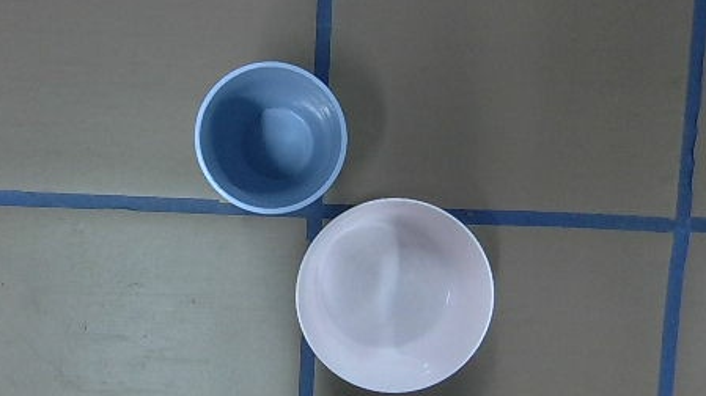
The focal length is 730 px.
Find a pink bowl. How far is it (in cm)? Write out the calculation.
Location: (397, 294)
Edges: (296, 296), (494, 296)
Apparent size = 494 − 296 = 198 px
Actual size ≈ 12.4 cm
Distance from the camera = focal length × actual size ÷ apparent size = 730 × 12.4 ÷ 198 = 45.7 cm
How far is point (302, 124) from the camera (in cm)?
47.8
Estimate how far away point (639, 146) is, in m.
0.472
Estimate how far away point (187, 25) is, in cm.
47.6
